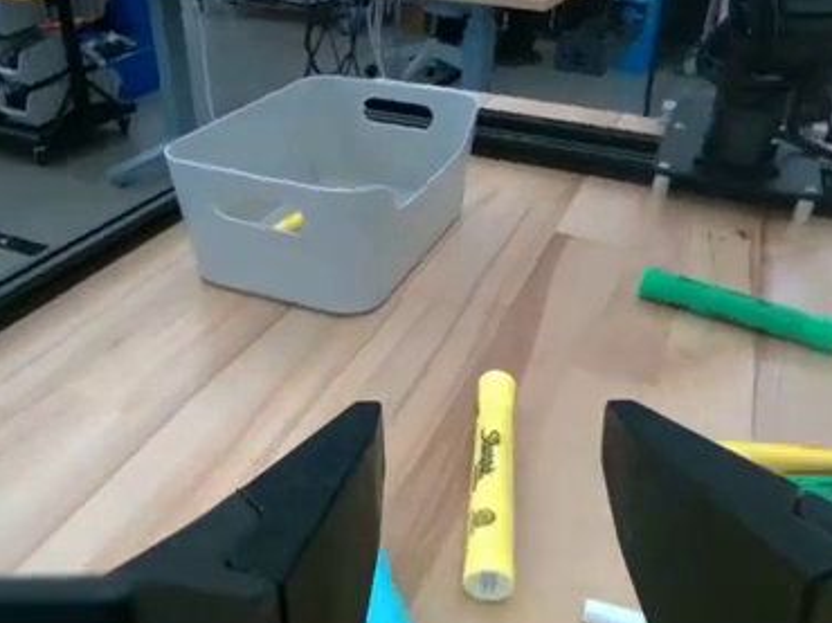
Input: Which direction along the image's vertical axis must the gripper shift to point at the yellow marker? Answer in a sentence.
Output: In this camera frame, the fingers aim at the yellow marker once they move down.
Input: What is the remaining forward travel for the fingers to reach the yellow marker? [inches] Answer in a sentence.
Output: The approach depth from the fingertips to the yellow marker is about 6.0 inches.
